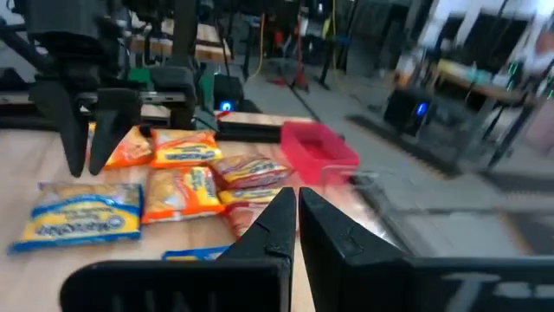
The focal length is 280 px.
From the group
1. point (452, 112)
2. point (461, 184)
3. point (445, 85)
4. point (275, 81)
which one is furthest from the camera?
point (275, 81)

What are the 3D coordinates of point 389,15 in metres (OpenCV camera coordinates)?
(2.085, -2.548, 5.136)

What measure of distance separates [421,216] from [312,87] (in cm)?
298.3

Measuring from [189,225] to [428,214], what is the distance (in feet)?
7.09

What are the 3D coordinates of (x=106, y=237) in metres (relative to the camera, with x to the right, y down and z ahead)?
(-0.217, 0.106, 0.360)

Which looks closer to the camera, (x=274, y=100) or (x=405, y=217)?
(x=405, y=217)

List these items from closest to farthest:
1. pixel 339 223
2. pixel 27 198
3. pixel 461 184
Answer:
1. pixel 339 223
2. pixel 27 198
3. pixel 461 184

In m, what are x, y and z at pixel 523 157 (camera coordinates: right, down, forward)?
(3.271, 0.037, 3.686)

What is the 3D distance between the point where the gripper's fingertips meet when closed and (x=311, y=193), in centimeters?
1.2

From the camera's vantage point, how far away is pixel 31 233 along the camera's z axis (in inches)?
13.31

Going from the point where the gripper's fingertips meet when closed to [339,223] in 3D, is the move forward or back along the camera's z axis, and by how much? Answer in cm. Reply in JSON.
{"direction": "back", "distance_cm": 3.5}

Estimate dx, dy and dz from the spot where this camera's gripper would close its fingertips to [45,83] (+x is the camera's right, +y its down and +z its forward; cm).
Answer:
(-20.6, -7.9, 12.9)

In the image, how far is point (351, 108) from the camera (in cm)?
403.5

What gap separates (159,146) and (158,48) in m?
1.13

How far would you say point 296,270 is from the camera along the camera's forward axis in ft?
1.31

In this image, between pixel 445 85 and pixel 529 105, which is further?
pixel 445 85

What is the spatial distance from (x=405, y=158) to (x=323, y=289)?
3.17m

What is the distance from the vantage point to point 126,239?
0.38 meters

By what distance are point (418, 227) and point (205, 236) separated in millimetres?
1935

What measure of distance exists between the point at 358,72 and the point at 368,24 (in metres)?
0.86

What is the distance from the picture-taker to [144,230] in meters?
0.40

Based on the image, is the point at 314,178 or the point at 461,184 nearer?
the point at 314,178

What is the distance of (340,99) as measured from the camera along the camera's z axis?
14.110 feet

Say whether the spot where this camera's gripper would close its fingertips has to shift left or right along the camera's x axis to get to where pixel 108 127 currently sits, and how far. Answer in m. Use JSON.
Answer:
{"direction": "left", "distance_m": 0.159}

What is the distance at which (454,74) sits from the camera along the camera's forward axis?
2932mm

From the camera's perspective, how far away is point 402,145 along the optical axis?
3236mm

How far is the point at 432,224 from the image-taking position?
202.5cm
